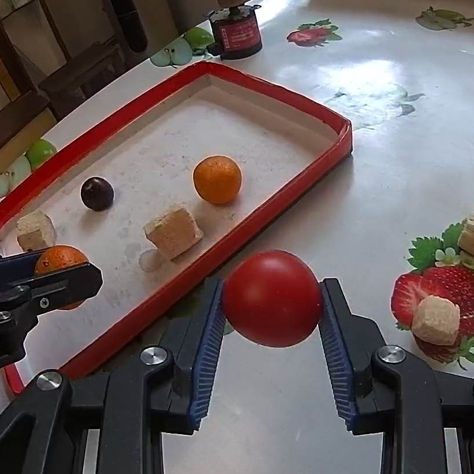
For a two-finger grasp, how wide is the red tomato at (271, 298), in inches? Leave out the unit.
1.2
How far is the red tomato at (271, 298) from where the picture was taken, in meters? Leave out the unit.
0.099
